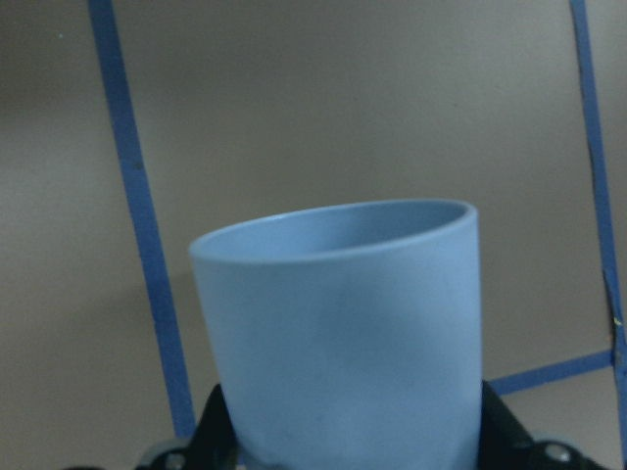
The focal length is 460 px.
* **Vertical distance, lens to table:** 207 millimetres.
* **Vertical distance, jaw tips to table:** 58 millimetres.
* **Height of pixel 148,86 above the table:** 0 millimetres.
